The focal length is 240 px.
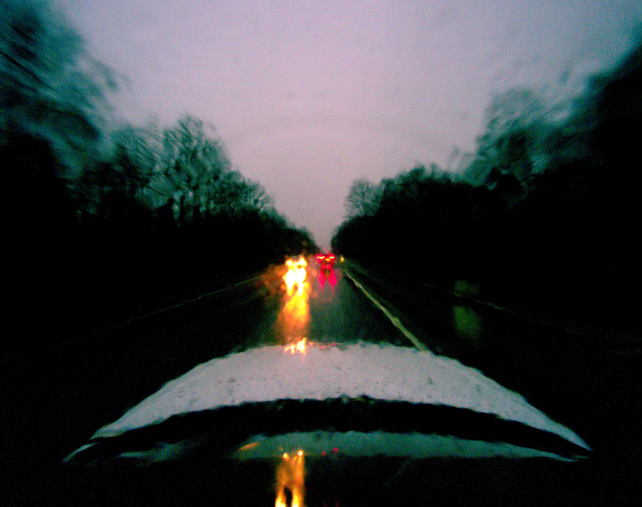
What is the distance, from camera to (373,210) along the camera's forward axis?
37.6m

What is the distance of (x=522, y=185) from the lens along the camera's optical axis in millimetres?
10671

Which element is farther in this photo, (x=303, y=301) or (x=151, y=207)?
(x=151, y=207)

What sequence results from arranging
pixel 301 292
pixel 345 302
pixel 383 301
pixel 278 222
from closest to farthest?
pixel 345 302 < pixel 383 301 < pixel 301 292 < pixel 278 222

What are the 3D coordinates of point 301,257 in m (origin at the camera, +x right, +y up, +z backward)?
(-2.79, -0.58, -28.42)

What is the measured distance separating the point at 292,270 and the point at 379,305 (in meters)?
22.0

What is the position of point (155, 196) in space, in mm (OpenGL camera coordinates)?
(-9390, 3027, -13247)

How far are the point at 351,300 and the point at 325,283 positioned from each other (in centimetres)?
1775

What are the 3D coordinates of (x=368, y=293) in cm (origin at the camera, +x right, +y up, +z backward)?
(160, -151, -894)

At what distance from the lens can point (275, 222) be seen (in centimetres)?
4595

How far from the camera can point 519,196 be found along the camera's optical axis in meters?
12.0

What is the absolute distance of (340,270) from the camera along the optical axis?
83.4ft

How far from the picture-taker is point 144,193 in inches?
543

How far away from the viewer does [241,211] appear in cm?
2526

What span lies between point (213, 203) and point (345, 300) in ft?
90.3

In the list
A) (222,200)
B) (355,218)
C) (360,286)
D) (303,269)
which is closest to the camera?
(360,286)

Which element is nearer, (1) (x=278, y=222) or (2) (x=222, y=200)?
(2) (x=222, y=200)

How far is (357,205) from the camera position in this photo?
46.5m

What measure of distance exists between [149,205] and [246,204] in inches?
616

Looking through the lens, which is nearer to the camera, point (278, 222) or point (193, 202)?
point (193, 202)

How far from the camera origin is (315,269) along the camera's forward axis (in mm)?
25448

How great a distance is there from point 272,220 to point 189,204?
2022cm

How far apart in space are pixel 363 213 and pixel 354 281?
36.6 m
